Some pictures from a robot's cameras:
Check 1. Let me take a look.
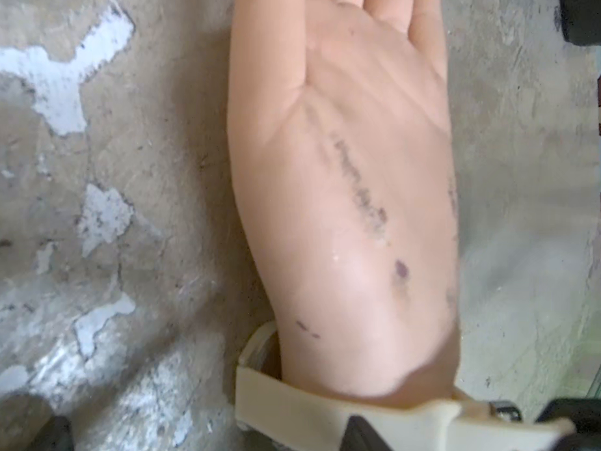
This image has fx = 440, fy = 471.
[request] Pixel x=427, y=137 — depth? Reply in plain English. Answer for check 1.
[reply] 13.0 centimetres, roughly.
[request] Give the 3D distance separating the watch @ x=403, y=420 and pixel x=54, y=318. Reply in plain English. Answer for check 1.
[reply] About 8.1 centimetres apart.
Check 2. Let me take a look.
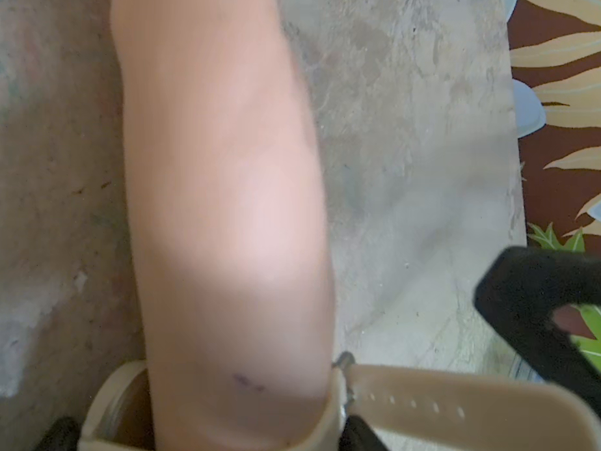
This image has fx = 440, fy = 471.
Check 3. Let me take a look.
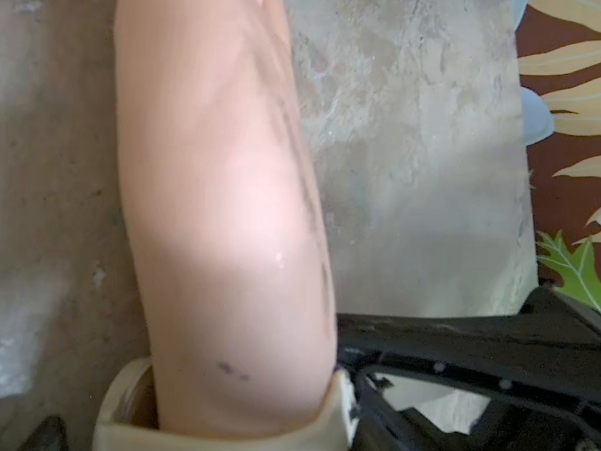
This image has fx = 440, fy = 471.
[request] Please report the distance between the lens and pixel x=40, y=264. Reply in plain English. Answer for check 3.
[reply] Estimated at 8.8 centimetres.
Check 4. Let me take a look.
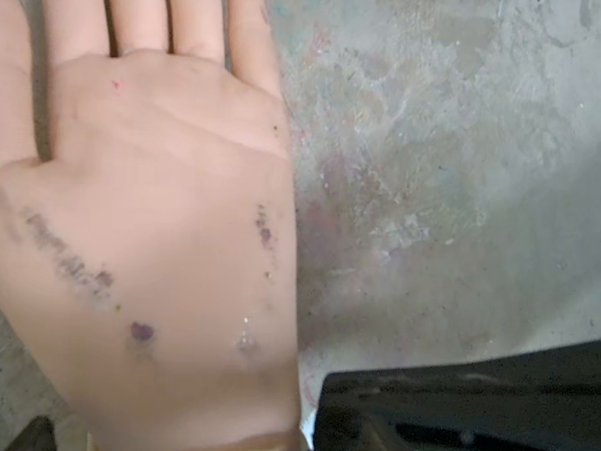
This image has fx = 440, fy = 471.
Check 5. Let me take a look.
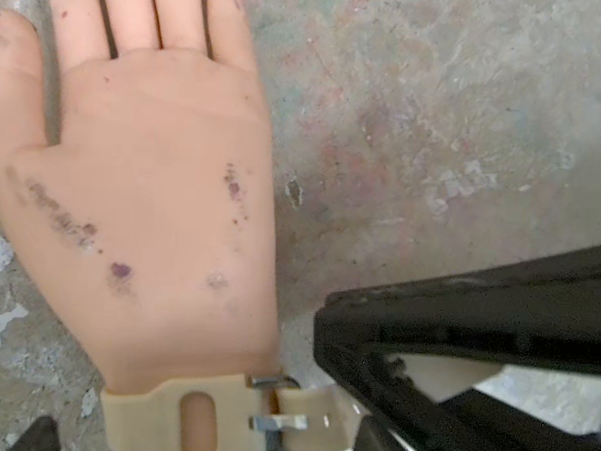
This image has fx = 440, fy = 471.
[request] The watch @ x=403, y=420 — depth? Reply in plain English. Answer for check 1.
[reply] About 10.8 centimetres from the camera.
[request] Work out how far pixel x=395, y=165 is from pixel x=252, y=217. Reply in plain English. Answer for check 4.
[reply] Around 9.4 centimetres, point to point.
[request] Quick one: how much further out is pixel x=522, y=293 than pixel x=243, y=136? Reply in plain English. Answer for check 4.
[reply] Depth difference is 10.2 centimetres.
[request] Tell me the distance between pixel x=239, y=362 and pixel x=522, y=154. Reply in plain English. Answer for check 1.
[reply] I'd say 27.2 centimetres.
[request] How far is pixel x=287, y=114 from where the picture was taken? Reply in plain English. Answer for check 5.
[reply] Pixel x=287, y=114 sits about 17.0 centimetres away.
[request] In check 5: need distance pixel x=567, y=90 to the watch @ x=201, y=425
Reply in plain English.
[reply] approx 18.5 centimetres
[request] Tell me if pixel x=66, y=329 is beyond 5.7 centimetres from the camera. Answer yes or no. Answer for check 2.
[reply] yes
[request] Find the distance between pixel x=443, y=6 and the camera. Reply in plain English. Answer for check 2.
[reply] Close to 30.6 centimetres.
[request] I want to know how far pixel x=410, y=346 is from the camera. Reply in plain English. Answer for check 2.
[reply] That's 26.0 centimetres.
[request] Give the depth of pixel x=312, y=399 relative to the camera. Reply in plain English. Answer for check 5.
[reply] Estimated at 11.2 centimetres.
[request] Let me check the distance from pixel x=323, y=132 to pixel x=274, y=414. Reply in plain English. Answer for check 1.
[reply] About 6.8 centimetres, straight-line.
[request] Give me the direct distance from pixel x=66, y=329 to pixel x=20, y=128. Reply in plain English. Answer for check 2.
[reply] The distance is about 4.3 centimetres.
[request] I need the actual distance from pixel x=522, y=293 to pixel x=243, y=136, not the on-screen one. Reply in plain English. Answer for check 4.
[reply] roughly 15.8 centimetres
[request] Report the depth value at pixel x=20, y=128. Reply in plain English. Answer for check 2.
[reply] Looks like 8.1 centimetres.
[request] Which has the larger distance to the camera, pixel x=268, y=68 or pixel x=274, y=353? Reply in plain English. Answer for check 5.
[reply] Farther: pixel x=268, y=68
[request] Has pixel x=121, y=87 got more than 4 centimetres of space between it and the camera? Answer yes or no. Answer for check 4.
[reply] yes
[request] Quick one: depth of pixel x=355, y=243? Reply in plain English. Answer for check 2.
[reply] 20.6 centimetres.
